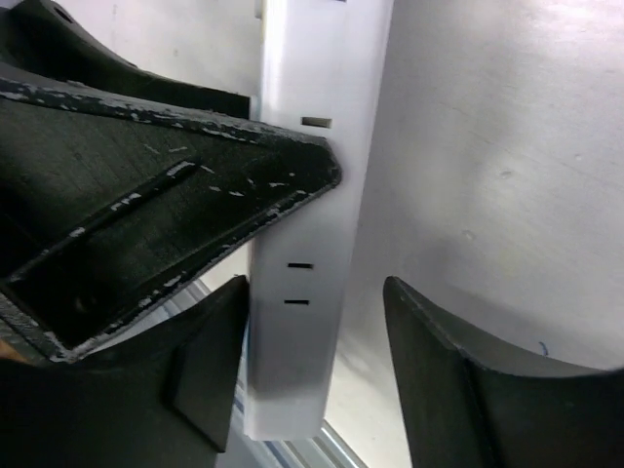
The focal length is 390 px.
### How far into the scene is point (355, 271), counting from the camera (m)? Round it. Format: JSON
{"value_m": 0.18}

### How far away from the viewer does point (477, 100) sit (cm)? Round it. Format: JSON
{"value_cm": 13}

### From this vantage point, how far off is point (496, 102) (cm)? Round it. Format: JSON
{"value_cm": 12}

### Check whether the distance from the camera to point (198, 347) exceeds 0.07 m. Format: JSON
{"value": true}

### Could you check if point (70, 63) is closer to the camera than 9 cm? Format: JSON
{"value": false}

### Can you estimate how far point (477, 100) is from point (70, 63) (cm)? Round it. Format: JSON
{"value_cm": 16}

